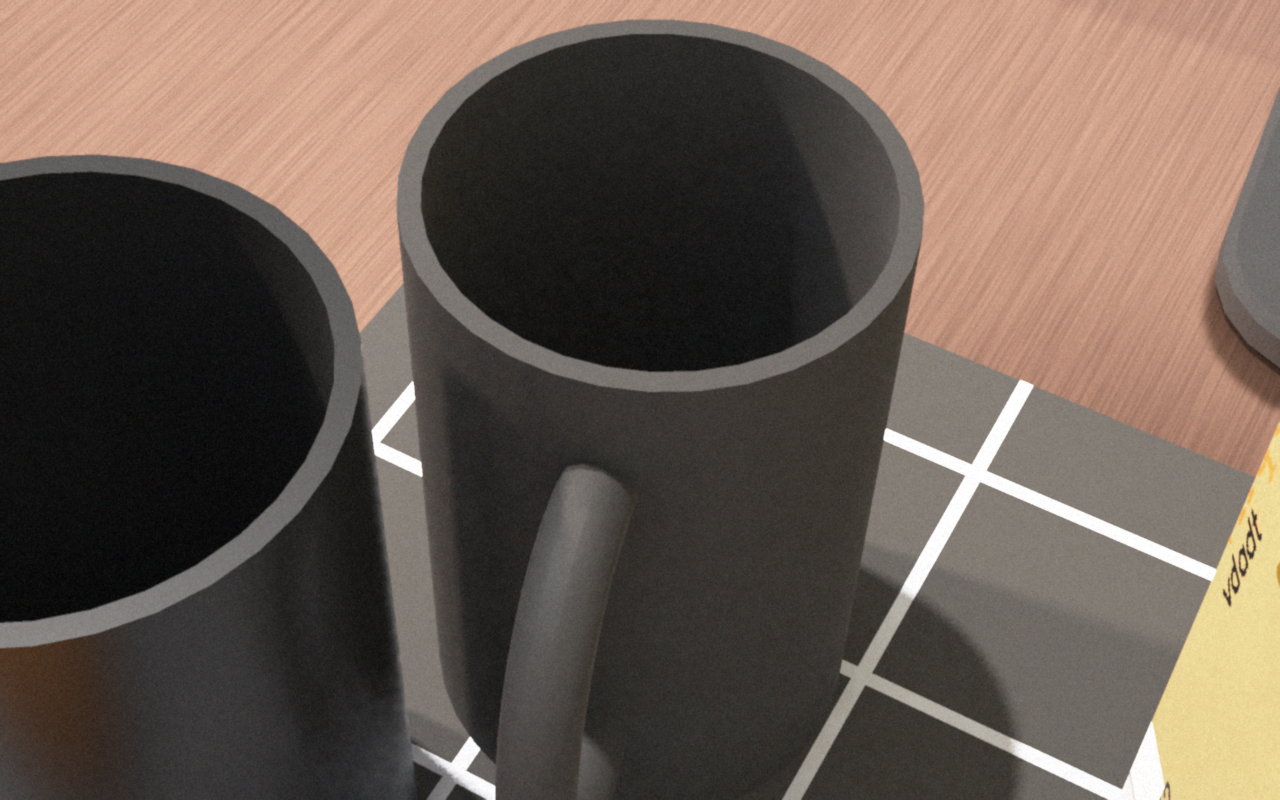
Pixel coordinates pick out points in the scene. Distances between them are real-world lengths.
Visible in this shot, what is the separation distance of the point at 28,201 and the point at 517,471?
0.068 metres

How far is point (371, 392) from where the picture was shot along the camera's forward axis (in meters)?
0.363

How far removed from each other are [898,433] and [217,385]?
0.137 meters

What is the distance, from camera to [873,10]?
0.436 m

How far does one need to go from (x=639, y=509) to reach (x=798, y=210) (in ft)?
0.195

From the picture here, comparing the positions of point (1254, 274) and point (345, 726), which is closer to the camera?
point (345, 726)

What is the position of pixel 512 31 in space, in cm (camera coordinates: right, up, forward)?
(-2.7, 7.8, 42.8)

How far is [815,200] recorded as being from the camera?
0.282 m

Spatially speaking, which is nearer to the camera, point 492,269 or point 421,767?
point 492,269

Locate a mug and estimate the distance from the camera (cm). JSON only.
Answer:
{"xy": [708, 476], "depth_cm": 24.5}

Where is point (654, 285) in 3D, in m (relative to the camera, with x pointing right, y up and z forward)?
(0.002, 0.018, 0.310)

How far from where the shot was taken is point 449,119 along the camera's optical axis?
26.0cm

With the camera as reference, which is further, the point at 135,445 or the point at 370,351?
the point at 370,351

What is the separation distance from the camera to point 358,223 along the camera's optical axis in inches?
15.38

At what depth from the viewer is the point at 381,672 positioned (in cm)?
25.6

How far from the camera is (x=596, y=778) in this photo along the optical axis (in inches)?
11.14

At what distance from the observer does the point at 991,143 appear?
0.410m

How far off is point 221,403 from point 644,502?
0.064 meters
